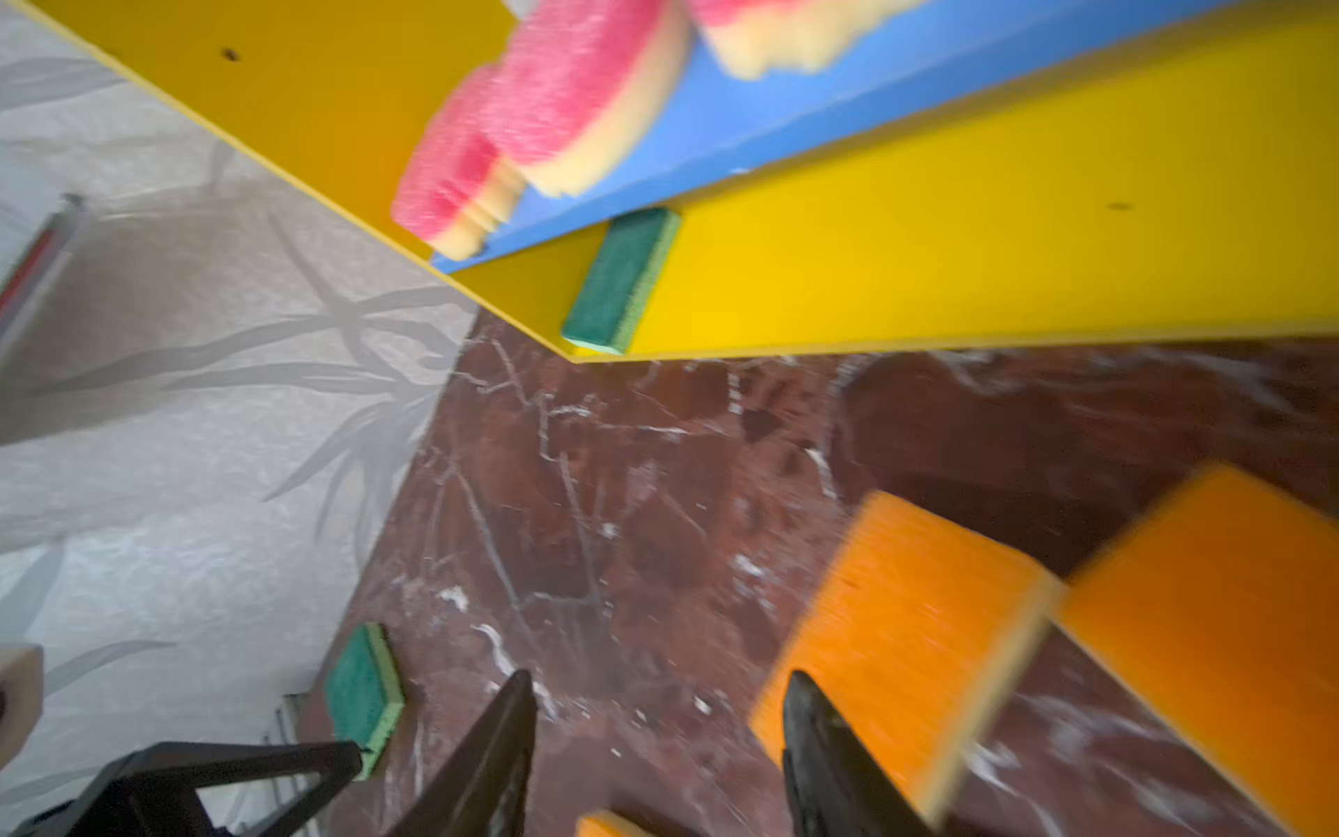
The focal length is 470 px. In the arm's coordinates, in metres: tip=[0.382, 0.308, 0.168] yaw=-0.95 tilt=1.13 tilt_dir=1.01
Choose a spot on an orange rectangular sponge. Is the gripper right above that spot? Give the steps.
Orange rectangular sponge: at (923, 626)
Going straight down, the gripper lands at: (861, 699)
Offset right in the image ≈ 0.027 m
Offset up in the image ≈ 0.022 m
Image right, in the arm's axes = (cos(yaw), sin(yaw)) = (cos(-0.95), sin(-0.95)) = (0.582, -0.813)
Image up, in the arm's axes = (-sin(yaw), cos(yaw)) = (0.813, 0.582)
Move = offset right × image right + offset up × image up = 0.027 × (0.582, -0.813) + 0.022 × (0.813, 0.582) = (0.034, -0.009) m
Target = tip + move = (0.382, 0.308) + (0.034, -0.009) = (0.416, 0.299) m
Length of the move = √(0.034² + (-0.009)²) = 0.035 m
Lined up (within 0.02 m)? 0.035 ≥ 0.02, so no
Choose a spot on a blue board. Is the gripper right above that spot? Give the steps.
Blue board: at (950, 47)
Going straight down, the gripper lands at: (861, 699)
Offset right in the image ≈ 0.091 m
Offset up in the image ≈ 0.130 m
Image right, in the arm's axes = (cos(yaw), sin(yaw)) = (cos(-0.95), sin(-0.95)) = (0.582, -0.813)
Image up, in the arm's axes = (-sin(yaw), cos(yaw)) = (0.813, 0.582)
Move = offset right × image right + offset up × image up = 0.091 × (0.582, -0.813) + 0.130 × (0.813, 0.582) = (0.159, 0.002) m
Target = tip + move = (0.382, 0.308) + (0.159, 0.002) = (0.541, 0.310) m
Length of the move = √(0.159² + 0.002²) = 0.159 m
Lined up (within 0.02 m)? 0.159 ≥ 0.02, so no
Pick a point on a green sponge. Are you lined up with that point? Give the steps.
Green sponge: at (602, 318)
Going straight down, the gripper lands at: (861, 699)
Offset right in the image ≈ -0.140 m
Offset up in the image ≈ 0.250 m
Image right, in the arm's axes = (cos(yaw), sin(yaw)) = (cos(-0.95), sin(-0.95)) = (0.582, -0.813)
Image up, in the arm's axes = (-sin(yaw), cos(yaw)) = (0.813, 0.582)
Move = offset right × image right + offset up × image up = -0.140 × (0.582, -0.813) + 0.250 × (0.813, 0.582) = (0.122, 0.259) m
Target = tip + move = (0.382, 0.308) + (0.122, 0.259) = (0.504, 0.567) m
Length of the move = √(0.122² + 0.259²) = 0.286 m
Lined up (within 0.02 m)? 0.286 ≥ 0.02, so no
